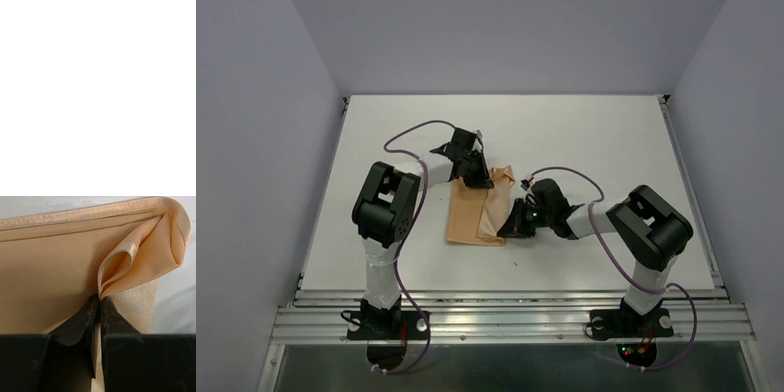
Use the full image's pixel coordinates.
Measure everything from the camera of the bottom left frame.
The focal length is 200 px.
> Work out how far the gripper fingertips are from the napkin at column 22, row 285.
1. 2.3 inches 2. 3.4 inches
1
